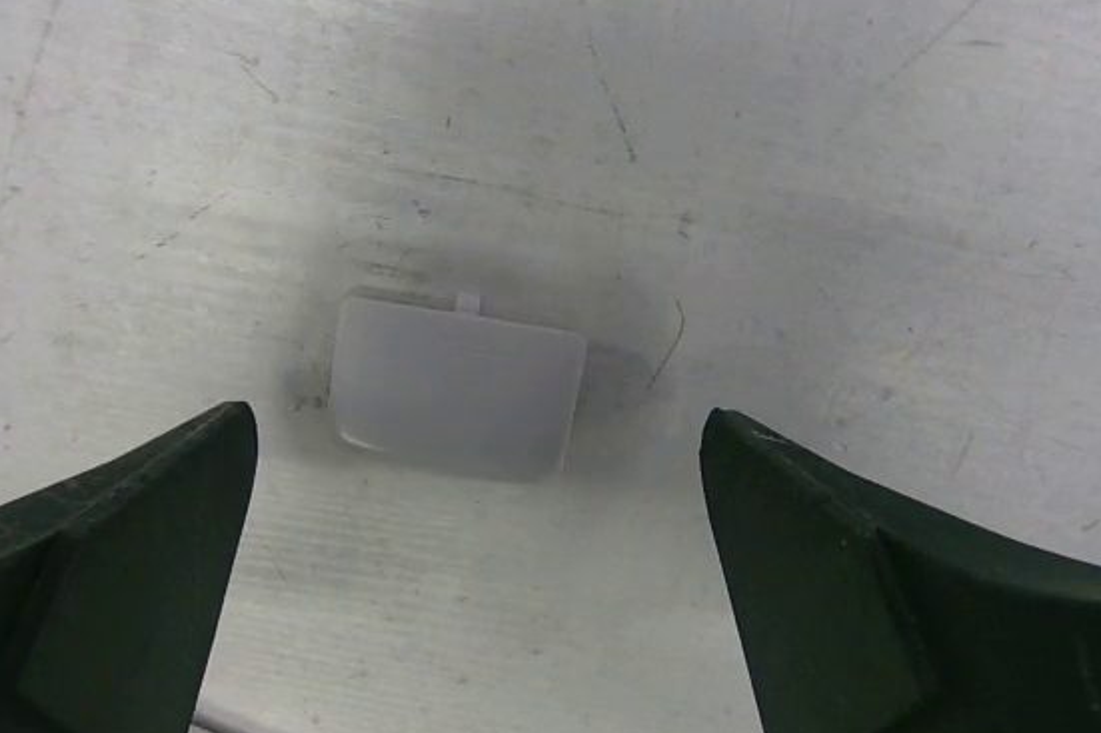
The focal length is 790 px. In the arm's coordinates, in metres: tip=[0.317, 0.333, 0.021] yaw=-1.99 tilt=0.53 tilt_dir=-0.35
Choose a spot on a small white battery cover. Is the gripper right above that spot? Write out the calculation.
Small white battery cover: pixel (460, 384)
Spot straight below the gripper: (479, 393)
Error right in the image ≈ -0.004 m
Error up in the image ≈ 0.002 m
Image right, in the arm's axes = (cos(yaw), sin(yaw)) = (cos(-1.99), sin(-1.99)) = (-0.407, -0.913)
Image up, in the arm's axes = (-sin(yaw), cos(yaw)) = (0.913, -0.407)
Move = error right · image right + error up · image up = -0.004 · (-0.407, -0.913) + 0.002 · (0.913, -0.407) = (0.003, 0.003) m
New position = tip + move = (0.317, 0.333) + (0.003, 0.003) = (0.320, 0.336) m
Length of the move = √(0.003² + 0.003²) = 0.004 m
Lined up (within 0.02 m)? 0.004 < 0.02, so yes
